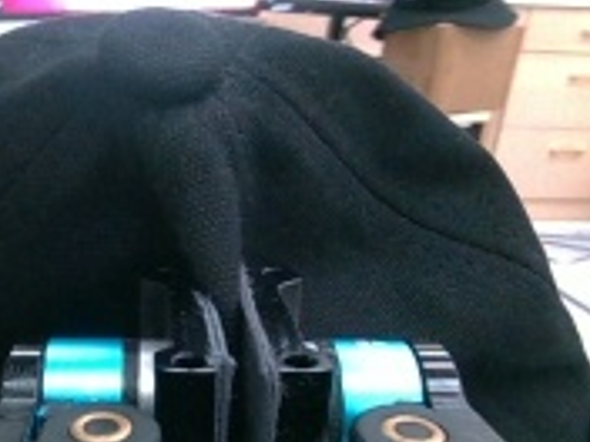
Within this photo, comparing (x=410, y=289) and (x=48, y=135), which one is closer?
(x=48, y=135)

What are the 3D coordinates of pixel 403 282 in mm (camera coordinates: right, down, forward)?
(16, 10, 117)

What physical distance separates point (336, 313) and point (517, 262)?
0.03 metres

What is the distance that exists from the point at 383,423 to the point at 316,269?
3.8 centimetres

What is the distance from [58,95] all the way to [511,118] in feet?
9.92

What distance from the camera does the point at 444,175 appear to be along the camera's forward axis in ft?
0.41

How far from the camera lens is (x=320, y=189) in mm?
106

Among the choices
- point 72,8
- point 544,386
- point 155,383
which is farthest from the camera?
point 72,8

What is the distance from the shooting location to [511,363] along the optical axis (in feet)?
0.41

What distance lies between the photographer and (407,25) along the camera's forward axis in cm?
161.4

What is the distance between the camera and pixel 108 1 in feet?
5.14

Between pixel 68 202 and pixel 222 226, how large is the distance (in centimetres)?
2.1

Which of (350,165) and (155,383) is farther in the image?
(350,165)

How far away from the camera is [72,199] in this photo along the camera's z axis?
0.09m

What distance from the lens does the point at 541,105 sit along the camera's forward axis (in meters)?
2.99

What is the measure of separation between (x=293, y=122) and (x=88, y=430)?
0.05 metres

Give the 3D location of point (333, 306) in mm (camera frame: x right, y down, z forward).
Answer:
(5, 13, 111)

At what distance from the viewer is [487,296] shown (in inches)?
4.82

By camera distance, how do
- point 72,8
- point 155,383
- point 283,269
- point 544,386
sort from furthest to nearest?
point 72,8
point 544,386
point 283,269
point 155,383

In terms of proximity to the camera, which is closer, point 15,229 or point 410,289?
point 15,229

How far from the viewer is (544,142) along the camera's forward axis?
10.009 ft

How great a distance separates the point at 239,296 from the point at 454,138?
0.166ft

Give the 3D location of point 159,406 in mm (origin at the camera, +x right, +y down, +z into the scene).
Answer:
(-15, 21, 79)
